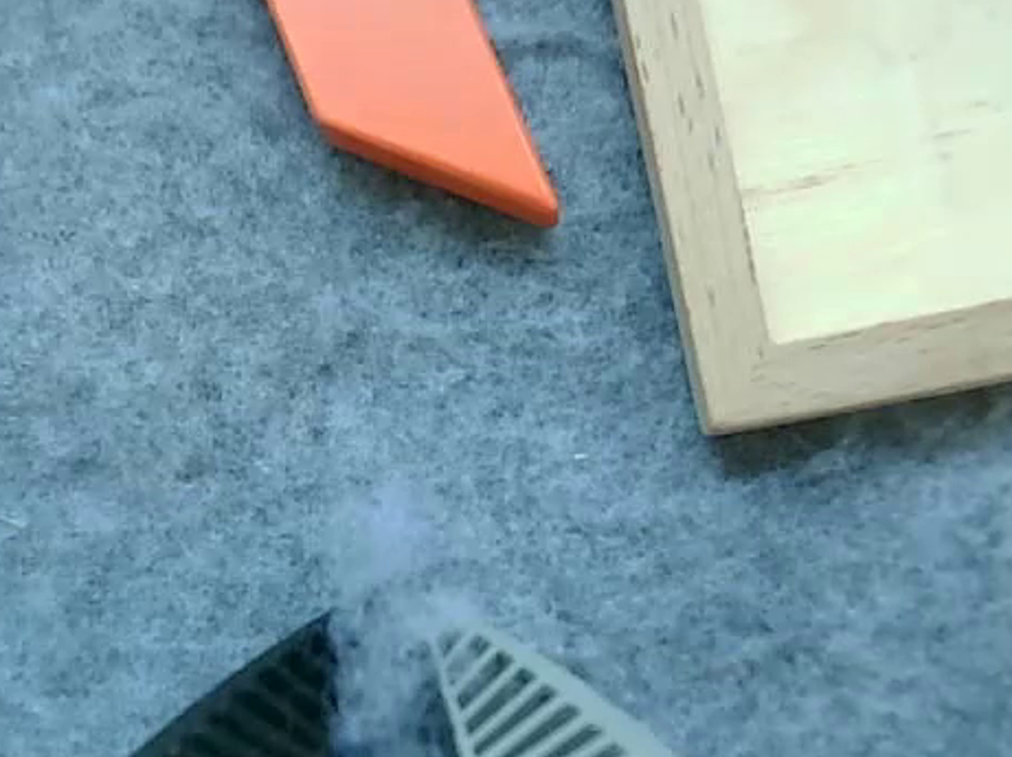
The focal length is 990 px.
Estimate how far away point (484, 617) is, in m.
0.130
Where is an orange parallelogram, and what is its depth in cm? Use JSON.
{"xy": [398, 58], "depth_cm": 12.8}
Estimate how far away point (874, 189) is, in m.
0.127
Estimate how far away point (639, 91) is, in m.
0.125
